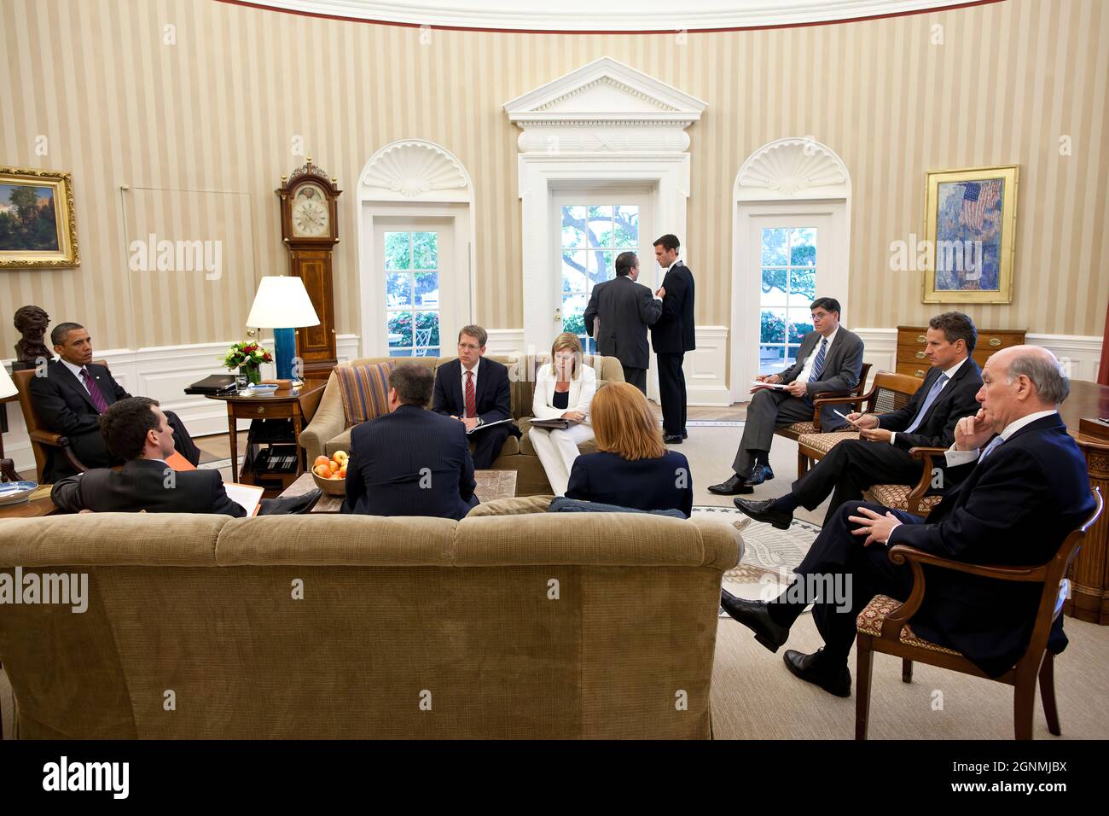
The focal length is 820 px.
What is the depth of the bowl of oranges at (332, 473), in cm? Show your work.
Opposite edges: (340, 450), (340, 497)
True size ≈ 22.3 cm
Size in the image = 497 - 450 = 47 px
Depth = focal length × true size / size in the image = 820 × 22.3 / 47 = 389.1 cm
